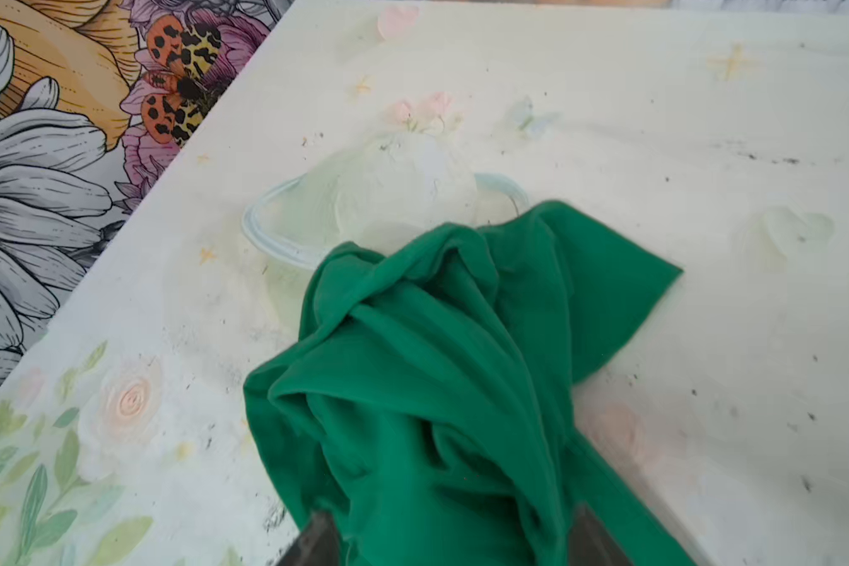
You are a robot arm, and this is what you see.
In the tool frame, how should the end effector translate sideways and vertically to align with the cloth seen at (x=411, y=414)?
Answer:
left 1.6 cm, down 3.7 cm
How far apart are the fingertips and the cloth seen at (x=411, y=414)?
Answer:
8.4 cm
